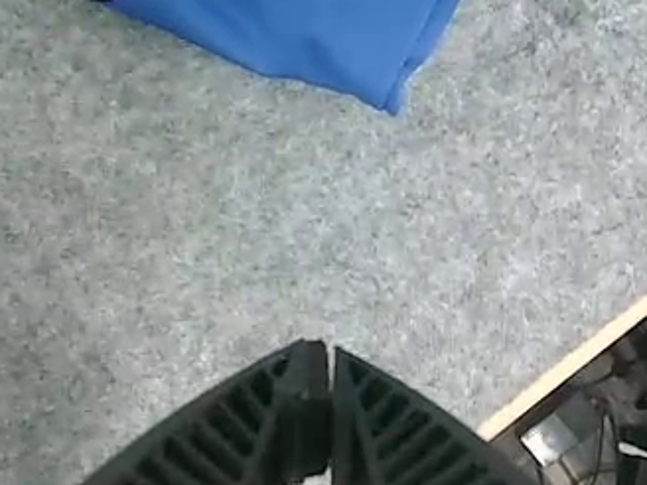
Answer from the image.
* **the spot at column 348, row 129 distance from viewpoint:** 29.0 cm
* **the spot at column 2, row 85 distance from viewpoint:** 26.6 cm
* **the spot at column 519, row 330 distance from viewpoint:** 31.0 cm
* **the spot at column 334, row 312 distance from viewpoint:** 29.4 cm
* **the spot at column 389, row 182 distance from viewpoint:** 29.5 cm
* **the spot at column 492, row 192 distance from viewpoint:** 30.3 cm
